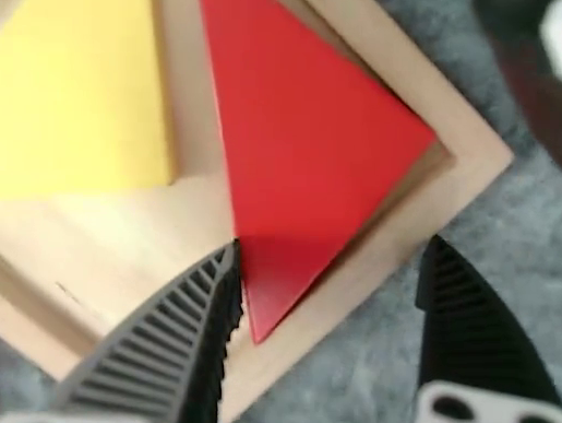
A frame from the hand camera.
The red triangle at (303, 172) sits 0.11 m from the camera.
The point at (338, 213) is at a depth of 0.12 m.
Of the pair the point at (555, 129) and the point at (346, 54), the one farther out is the point at (346, 54).
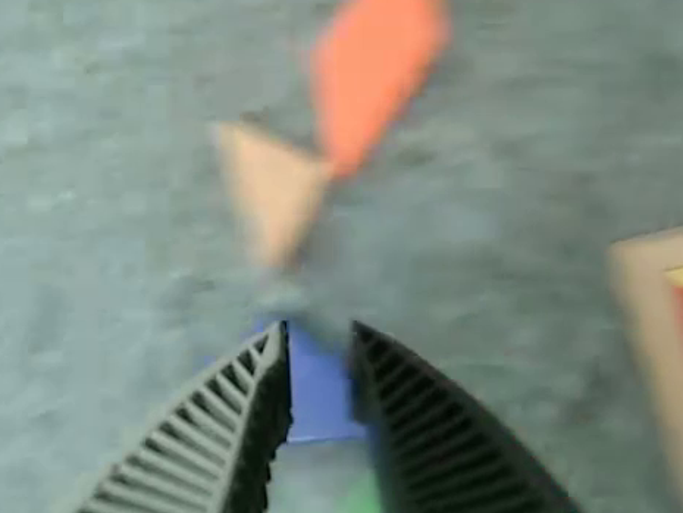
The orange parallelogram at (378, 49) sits 0.18 m from the camera.
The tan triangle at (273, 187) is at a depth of 0.18 m.
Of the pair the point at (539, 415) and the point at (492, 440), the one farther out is the point at (539, 415).
